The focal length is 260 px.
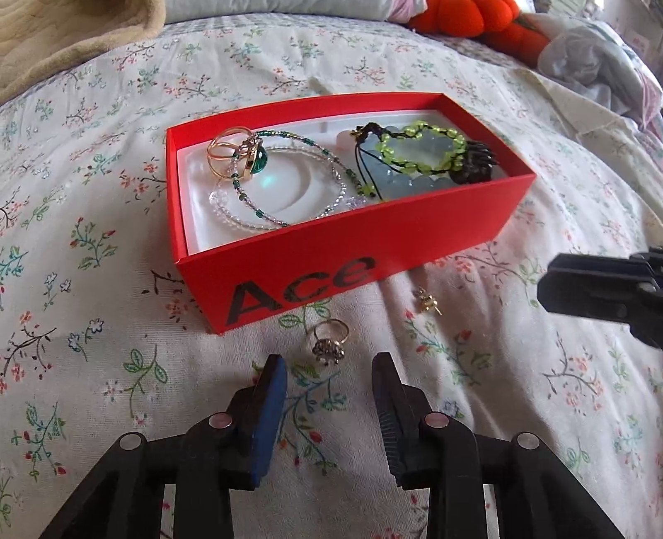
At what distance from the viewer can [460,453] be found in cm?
6.2

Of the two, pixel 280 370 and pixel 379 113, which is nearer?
pixel 280 370

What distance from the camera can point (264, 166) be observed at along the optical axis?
14.7cm

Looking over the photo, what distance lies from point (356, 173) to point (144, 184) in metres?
0.144

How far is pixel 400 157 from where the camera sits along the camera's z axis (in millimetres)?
148

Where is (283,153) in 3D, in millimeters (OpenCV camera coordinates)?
(-26, -68, 153)

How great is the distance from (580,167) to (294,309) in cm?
39.6

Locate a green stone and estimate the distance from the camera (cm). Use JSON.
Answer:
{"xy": [260, 159], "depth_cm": 13.5}

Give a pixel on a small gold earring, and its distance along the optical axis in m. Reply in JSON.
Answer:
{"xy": [428, 301], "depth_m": 0.155}

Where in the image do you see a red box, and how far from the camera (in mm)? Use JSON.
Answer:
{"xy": [290, 274], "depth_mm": 118}

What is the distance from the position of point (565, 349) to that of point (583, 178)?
10.57 inches

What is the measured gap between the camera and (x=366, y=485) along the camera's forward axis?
10.1 cm

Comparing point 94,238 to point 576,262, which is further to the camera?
point 94,238

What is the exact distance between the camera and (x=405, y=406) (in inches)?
3.29

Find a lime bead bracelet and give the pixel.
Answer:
(419, 149)

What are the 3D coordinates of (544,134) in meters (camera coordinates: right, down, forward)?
(0.294, -0.200, 0.310)

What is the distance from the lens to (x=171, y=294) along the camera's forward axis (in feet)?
0.447

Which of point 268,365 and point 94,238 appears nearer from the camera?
point 268,365

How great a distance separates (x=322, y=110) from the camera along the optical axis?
0.157m

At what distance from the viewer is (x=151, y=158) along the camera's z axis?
0.187 metres

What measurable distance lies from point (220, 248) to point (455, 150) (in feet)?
0.448
